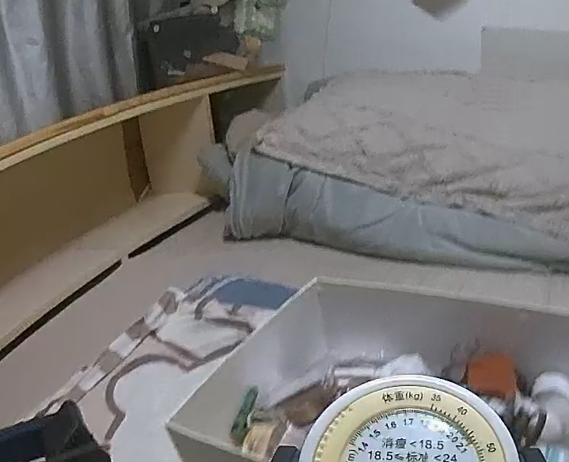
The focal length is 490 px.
[request] Give me the depth of the surface at column 34, row 135. Measure in centimetres. Return JSON.
[reply] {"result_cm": 77.0}
[request] the camera and the box at column 200, row 447 more than 50 cm apart? Return JSON.
[reply] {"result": false}
